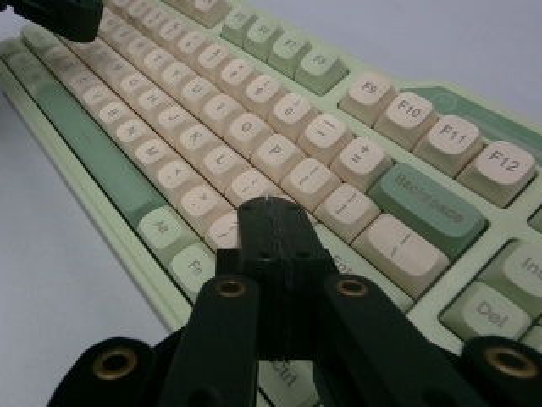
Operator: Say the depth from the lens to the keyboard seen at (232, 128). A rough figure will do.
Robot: approximately 16 cm
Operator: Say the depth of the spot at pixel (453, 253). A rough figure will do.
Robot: approximately 13 cm
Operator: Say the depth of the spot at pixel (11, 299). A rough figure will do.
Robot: approximately 16 cm
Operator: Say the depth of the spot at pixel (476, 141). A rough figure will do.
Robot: approximately 14 cm
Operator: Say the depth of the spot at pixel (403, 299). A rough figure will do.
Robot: approximately 12 cm
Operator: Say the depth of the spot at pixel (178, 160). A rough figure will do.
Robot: approximately 16 cm
